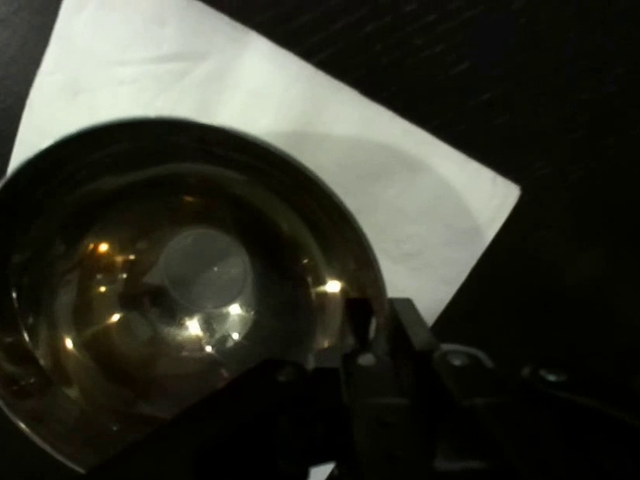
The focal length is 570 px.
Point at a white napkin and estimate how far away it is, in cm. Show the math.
Position in the image: (413, 202)
Edges: (41, 66), (499, 227)
Apparent size = √((499 − 41)² + (227 − 66)²) = 485 px
Real size ≈ 17.0 cm
Depth = focal length × real size ÷ apparent size = 570 × 17.0 ÷ 485 = 20.0 cm
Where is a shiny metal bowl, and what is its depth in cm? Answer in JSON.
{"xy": [136, 310], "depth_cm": 19.2}
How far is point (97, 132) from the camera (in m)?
0.14
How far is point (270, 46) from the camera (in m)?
0.19
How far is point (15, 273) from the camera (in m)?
0.17
